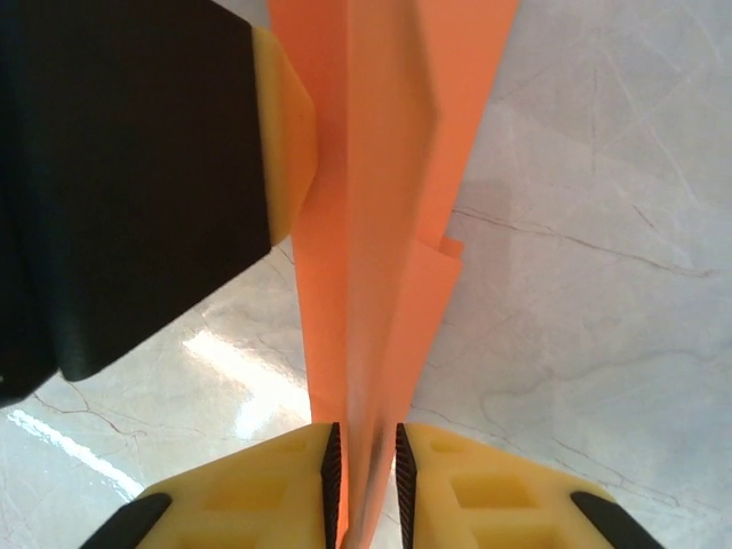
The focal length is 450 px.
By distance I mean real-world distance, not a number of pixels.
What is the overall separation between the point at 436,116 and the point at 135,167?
69mm

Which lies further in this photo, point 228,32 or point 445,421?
point 445,421

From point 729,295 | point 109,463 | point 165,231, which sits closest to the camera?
point 165,231

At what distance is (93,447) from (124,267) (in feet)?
0.34

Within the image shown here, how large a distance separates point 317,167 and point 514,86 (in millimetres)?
49

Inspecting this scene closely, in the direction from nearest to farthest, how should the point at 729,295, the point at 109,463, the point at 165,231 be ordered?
1. the point at 165,231
2. the point at 729,295
3. the point at 109,463

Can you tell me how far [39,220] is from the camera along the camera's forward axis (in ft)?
0.18

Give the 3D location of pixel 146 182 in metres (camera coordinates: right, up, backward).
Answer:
(-0.029, 0.013, -0.060)

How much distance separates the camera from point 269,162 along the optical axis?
7.4cm

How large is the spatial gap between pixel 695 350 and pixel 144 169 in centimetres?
11.8

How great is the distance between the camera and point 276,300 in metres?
0.12

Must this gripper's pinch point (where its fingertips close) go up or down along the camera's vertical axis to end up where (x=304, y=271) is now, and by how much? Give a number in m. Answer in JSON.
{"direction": "up", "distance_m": 0.036}

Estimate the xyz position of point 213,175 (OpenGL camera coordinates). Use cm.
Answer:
(-2.2, 1.5, -6.7)

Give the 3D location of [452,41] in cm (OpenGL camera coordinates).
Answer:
(2.1, 5.3, -10.1)

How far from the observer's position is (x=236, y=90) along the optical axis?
0.220 feet

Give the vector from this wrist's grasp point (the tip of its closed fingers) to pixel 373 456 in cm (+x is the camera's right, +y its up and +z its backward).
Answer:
(0.2, -1.0, -1.9)

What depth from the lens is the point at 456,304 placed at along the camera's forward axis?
111 millimetres

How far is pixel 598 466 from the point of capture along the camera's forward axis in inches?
4.29

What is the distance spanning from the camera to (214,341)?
124mm

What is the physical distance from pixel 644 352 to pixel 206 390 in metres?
0.11

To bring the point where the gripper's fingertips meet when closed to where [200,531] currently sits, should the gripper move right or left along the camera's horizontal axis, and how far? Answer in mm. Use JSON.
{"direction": "left", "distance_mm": 22}

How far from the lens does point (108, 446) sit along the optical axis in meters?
0.14

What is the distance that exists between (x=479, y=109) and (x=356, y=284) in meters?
0.05

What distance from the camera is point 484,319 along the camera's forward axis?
110mm

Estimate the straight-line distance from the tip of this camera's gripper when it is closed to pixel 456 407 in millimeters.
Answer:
31

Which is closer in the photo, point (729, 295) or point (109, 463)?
point (729, 295)
